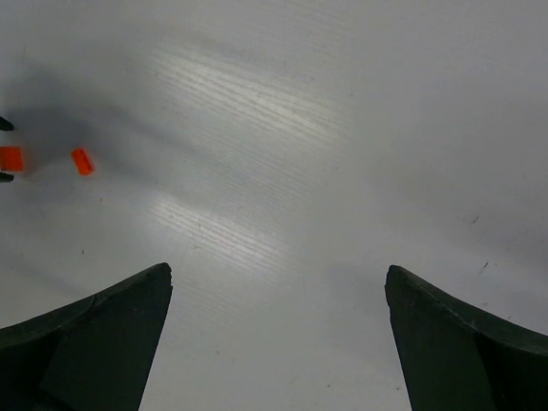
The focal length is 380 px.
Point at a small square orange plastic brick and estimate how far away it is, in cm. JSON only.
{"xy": [10, 154], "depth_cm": 36.8}
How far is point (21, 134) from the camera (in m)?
0.373
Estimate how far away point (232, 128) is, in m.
0.317
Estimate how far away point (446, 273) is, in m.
0.290
